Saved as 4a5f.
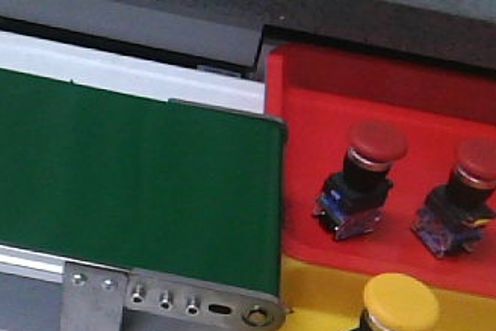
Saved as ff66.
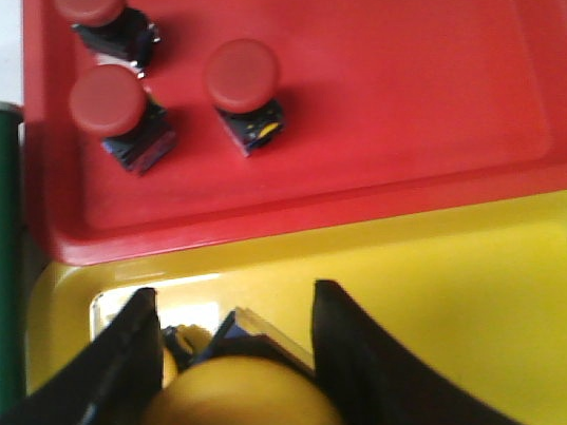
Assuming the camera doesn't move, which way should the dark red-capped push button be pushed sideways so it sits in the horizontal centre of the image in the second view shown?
right
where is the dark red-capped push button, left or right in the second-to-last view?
right
